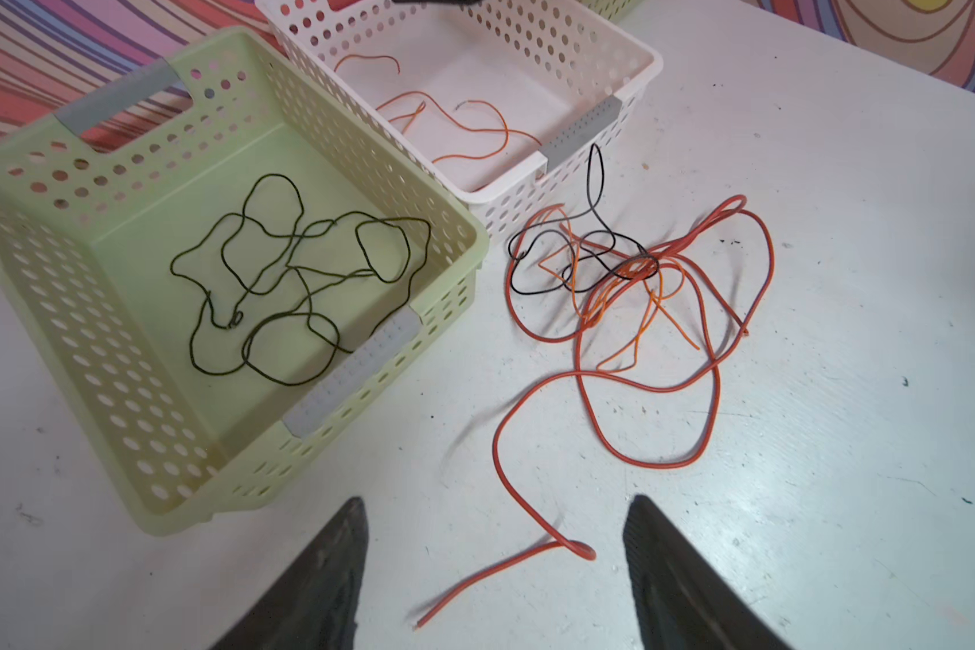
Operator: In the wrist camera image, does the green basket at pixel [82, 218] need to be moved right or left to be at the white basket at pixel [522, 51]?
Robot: right
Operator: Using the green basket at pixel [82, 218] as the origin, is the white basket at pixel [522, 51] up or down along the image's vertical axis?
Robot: up
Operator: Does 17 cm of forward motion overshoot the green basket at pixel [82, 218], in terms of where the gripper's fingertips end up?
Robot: no
